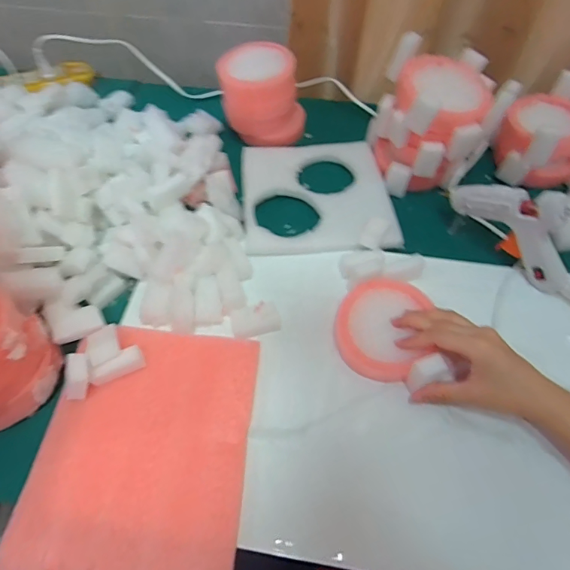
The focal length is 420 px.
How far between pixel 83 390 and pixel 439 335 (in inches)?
12.46

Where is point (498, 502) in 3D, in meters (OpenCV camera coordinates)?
(0.174, 0.175, 0.367)

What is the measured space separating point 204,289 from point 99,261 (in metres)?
0.123

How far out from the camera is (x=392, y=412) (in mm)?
403

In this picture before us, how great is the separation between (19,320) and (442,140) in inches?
18.28

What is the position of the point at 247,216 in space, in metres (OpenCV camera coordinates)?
(-0.045, -0.083, 0.500)

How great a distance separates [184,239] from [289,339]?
14.8 cm

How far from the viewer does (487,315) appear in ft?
1.493

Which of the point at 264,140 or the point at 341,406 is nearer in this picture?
the point at 341,406

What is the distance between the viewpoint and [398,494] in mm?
375

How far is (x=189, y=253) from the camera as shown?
0.434 meters

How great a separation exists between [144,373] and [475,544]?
308 millimetres

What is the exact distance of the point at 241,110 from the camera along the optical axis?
0.546 meters

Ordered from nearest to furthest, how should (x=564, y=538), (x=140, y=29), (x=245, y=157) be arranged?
(x=564, y=538) → (x=245, y=157) → (x=140, y=29)

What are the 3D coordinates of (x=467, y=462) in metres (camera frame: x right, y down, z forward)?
(0.155, 0.149, 0.381)

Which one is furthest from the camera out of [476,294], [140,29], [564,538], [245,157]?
[140,29]

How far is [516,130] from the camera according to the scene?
51.8 centimetres

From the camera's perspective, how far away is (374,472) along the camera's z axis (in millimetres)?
383

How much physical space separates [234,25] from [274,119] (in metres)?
0.298

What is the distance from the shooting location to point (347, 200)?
0.513 m

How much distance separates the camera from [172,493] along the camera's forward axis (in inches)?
14.11

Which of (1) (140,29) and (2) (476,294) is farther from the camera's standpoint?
(1) (140,29)
